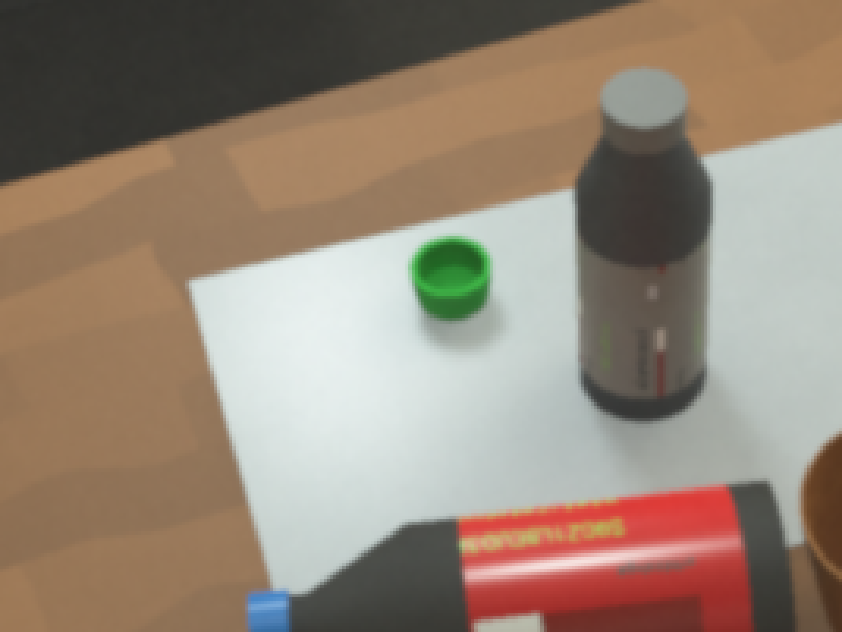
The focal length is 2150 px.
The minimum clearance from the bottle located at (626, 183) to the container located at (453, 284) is 1.8 inches.
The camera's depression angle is 48°.
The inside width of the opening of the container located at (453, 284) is 1.1 inches.
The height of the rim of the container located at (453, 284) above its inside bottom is 0.5 inches.
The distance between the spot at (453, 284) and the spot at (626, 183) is 5.9 inches.
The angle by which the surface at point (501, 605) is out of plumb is 57°.
